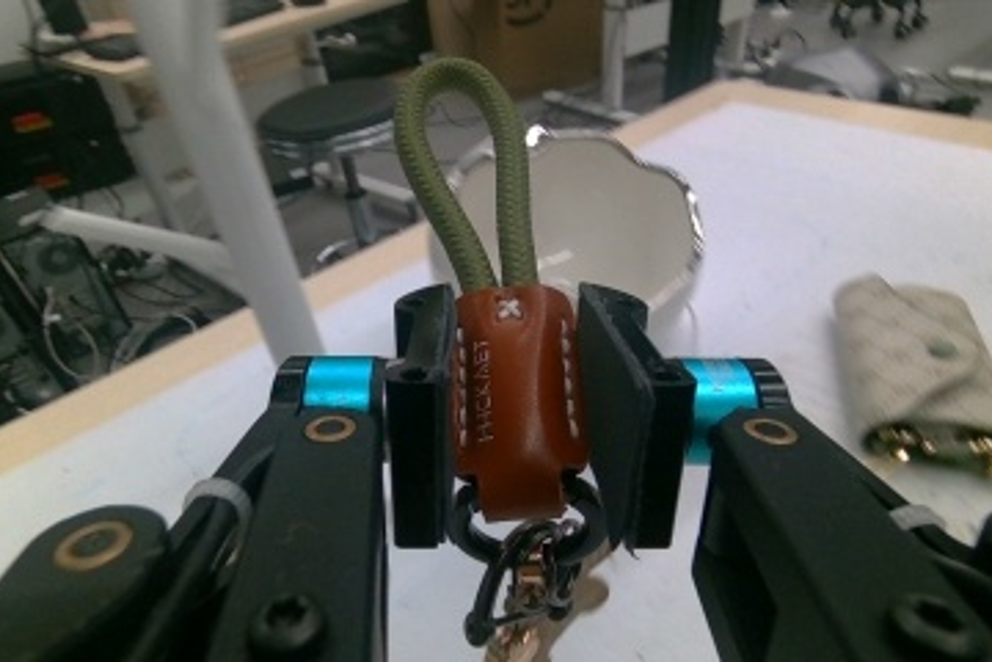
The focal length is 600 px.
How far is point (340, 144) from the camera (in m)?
1.079
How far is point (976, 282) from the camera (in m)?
0.353
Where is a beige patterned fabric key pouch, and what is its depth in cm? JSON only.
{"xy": [938, 417], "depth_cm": 24.9}
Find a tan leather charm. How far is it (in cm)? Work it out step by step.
Position in the image: (516, 420)
Endpoints: (510, 286), (524, 518)
Apparent span = √((524 − 510)² + (518 − 286)²) = 232 px
Physical span ≈ 3.7 cm
Depth = focal length × physical span / apparent span = 600 × 3.7 / 232 = 9.6 cm
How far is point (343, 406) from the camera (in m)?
0.084
